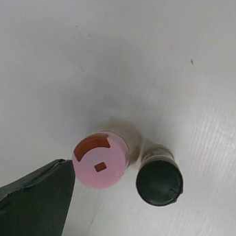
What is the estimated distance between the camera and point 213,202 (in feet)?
1.14

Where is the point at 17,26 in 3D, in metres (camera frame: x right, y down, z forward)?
(-0.115, -0.106, 0.372)

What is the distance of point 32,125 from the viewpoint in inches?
14.75

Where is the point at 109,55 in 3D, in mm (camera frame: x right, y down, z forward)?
(-9, -73, 358)

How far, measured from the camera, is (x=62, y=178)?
0.14 metres

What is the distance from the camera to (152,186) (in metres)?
0.25

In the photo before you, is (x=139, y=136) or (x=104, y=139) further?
(x=139, y=136)

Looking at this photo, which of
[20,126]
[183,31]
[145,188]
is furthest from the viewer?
[20,126]

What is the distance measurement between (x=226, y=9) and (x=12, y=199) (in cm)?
32.6

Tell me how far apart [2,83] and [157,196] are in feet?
0.78

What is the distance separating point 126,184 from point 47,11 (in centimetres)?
22.3

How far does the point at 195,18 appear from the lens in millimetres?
343

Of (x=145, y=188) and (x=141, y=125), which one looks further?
(x=141, y=125)

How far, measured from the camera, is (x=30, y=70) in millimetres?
372

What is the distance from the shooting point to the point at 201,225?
35.1 centimetres

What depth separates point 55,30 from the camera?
0.37m

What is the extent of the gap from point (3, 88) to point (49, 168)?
276 millimetres

